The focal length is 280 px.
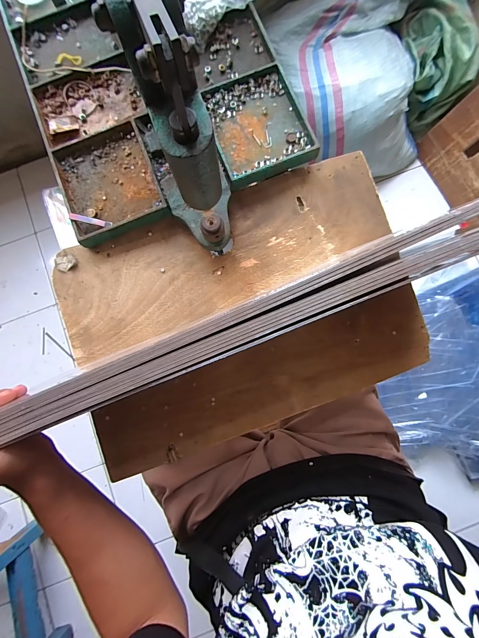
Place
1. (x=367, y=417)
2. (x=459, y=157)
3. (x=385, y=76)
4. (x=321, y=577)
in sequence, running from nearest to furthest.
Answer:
(x=321, y=577) → (x=367, y=417) → (x=385, y=76) → (x=459, y=157)

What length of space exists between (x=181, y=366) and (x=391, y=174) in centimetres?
129.4

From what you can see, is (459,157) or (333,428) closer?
(333,428)

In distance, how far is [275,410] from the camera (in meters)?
0.387

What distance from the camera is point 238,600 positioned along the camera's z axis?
1.115ft

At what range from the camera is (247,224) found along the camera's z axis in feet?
1.331

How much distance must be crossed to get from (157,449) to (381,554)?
0.277 meters

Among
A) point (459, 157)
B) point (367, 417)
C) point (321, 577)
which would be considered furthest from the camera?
point (459, 157)

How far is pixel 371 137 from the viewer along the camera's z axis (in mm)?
969

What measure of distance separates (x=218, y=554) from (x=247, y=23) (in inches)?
30.79

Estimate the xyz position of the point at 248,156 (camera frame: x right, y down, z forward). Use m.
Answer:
(0.013, -0.232, 0.403)

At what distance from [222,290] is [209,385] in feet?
0.433

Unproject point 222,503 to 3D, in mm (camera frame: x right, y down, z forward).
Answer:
(-26, 278, 433)

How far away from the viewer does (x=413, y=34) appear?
1.022 m

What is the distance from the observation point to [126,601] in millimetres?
319

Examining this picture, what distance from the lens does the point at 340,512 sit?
36.5 centimetres

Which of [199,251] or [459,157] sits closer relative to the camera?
[199,251]

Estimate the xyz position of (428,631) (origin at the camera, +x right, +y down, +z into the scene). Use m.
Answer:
(0.145, 0.239, 0.223)

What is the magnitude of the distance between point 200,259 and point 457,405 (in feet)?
3.455

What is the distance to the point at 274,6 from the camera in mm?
1011

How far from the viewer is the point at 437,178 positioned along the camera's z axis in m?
1.154

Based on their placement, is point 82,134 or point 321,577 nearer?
point 321,577

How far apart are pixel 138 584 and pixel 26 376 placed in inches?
45.01
